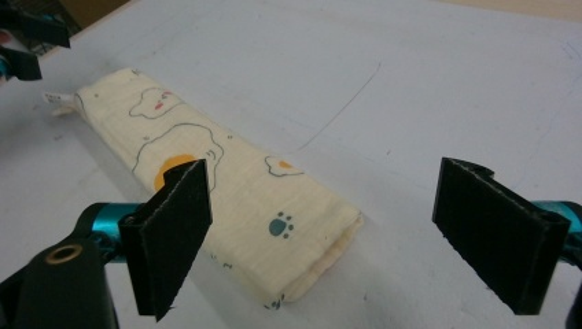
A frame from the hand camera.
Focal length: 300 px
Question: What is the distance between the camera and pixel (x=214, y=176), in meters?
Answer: 0.200 m

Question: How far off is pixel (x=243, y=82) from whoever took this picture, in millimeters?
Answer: 299 mm

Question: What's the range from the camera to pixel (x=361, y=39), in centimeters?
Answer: 29.7 cm

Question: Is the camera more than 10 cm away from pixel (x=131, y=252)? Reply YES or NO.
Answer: NO

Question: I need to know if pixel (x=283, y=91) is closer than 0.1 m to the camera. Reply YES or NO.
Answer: NO

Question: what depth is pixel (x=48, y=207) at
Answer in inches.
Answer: 10.2 in

